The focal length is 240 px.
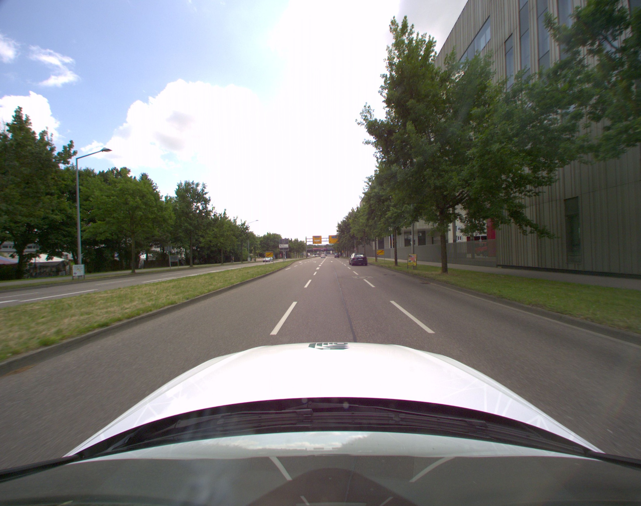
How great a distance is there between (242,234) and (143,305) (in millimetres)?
49747

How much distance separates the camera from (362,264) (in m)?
27.1

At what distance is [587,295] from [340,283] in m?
8.17

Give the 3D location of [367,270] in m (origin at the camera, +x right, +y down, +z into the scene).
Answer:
(3.45, 1.52, 19.63)

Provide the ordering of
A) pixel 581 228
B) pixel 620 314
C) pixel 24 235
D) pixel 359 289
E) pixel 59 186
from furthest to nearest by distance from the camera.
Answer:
pixel 24 235, pixel 59 186, pixel 581 228, pixel 359 289, pixel 620 314

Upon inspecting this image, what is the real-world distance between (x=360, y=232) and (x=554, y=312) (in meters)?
38.5

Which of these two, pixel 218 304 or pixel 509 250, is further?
pixel 509 250

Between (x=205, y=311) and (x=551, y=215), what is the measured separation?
61.1ft

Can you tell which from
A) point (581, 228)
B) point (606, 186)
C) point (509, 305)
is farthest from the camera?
point (581, 228)

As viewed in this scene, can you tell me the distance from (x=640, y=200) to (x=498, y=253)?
881 centimetres

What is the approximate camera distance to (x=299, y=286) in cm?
1051

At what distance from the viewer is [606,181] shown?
1133cm

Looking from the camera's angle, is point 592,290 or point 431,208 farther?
point 431,208

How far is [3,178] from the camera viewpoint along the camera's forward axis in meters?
13.3

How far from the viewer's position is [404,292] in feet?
29.4

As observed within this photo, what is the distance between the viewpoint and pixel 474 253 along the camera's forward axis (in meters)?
21.6

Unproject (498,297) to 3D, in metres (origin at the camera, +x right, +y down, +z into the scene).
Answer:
(5.10, 1.33, 7.05)

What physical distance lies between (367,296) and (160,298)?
20.7 ft

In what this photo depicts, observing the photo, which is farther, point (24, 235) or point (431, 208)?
point (24, 235)

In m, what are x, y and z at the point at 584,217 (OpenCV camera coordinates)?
(13.27, -1.70, 12.24)

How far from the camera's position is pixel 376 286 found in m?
10.3

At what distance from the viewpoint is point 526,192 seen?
13.1m

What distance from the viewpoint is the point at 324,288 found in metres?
9.89
